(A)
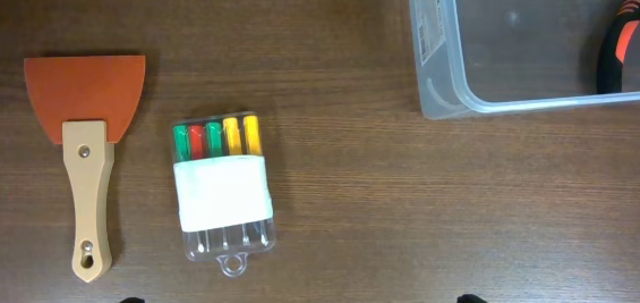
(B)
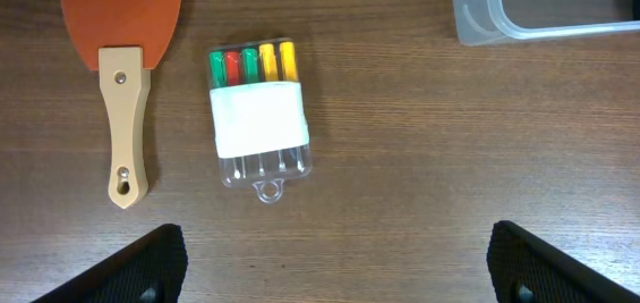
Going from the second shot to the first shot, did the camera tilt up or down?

up

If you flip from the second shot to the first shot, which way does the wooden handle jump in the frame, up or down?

down

